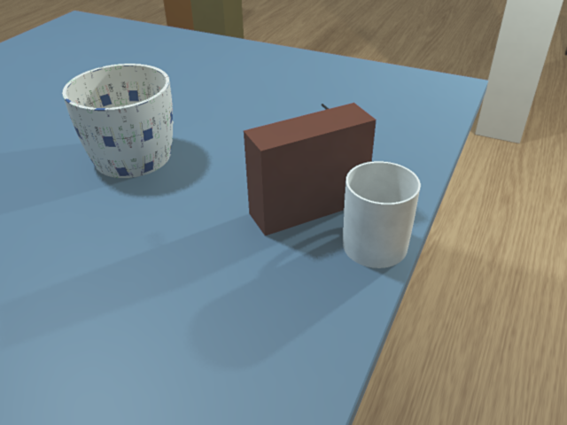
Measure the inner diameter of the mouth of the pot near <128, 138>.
6 inches
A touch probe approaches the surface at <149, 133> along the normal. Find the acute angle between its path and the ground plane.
5 deg
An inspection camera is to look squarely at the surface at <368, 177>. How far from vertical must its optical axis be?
90 deg
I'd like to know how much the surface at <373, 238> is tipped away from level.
89 deg
